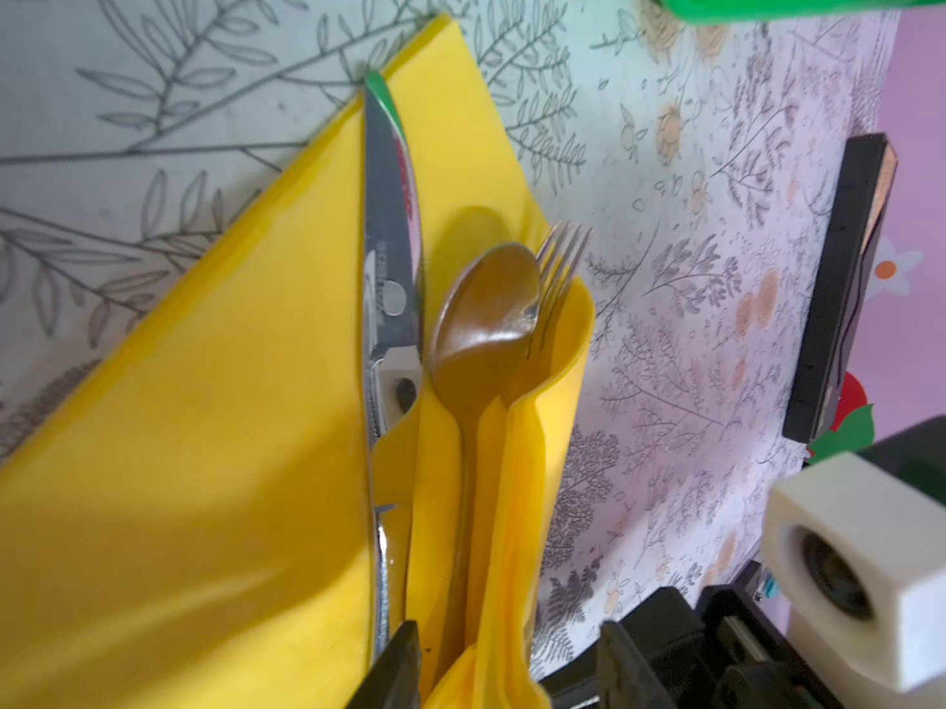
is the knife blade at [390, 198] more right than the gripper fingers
No
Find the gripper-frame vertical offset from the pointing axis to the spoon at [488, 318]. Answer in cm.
Up by 5 centimeters
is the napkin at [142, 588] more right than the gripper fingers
No
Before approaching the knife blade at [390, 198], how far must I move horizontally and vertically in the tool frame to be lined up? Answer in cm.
Left by 3 centimeters / up by 8 centimeters
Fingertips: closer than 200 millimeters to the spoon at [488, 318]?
Yes
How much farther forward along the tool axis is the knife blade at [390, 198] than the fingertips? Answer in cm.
4 centimeters
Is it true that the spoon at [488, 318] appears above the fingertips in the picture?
Yes
